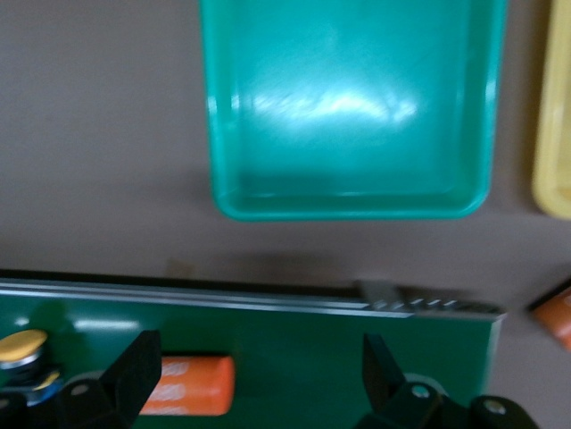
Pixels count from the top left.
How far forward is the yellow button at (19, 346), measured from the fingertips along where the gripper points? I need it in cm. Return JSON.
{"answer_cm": 13.1}
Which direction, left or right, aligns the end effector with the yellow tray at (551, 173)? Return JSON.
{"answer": "right"}
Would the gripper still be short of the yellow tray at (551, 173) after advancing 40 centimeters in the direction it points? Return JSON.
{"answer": false}
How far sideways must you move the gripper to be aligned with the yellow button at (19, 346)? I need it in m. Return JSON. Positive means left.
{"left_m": 0.224}
